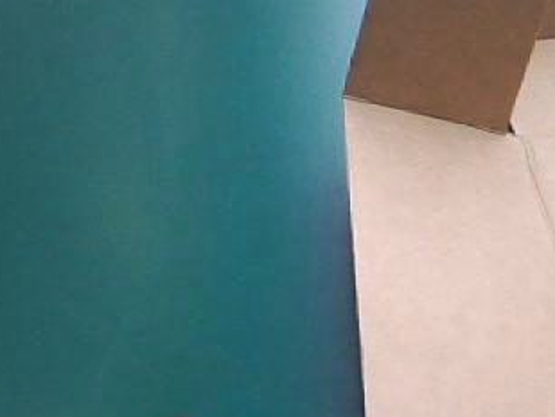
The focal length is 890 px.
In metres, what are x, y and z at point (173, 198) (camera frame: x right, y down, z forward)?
(-0.054, -0.005, 0.473)

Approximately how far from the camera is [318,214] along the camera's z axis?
1.460 ft

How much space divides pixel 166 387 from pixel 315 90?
24.1 cm

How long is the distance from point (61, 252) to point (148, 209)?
0.156 feet

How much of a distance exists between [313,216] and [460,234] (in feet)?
0.275

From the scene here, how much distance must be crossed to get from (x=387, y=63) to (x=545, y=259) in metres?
0.136

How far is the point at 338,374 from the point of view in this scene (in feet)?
1.166

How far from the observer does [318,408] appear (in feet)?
1.126

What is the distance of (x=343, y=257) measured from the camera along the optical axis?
41.3 centimetres

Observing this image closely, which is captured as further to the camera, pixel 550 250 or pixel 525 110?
pixel 525 110

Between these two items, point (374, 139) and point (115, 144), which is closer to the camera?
point (374, 139)

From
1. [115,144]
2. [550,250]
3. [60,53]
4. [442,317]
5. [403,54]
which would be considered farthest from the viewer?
[60,53]

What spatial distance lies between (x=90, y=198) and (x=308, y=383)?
0.605 ft

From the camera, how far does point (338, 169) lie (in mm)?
472

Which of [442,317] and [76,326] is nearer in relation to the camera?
[442,317]

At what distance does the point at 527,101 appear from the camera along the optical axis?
0.504m

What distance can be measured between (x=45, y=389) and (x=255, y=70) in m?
0.271

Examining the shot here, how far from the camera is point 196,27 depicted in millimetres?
638

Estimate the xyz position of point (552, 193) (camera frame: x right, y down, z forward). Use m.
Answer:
(0.137, -0.008, 0.432)

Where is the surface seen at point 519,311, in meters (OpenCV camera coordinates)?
(0.101, 0.043, 0.361)

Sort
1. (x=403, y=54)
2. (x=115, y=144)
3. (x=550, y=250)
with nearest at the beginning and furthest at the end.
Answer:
(x=550, y=250) → (x=403, y=54) → (x=115, y=144)

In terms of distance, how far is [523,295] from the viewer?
36.9cm

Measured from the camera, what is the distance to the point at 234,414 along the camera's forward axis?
348mm
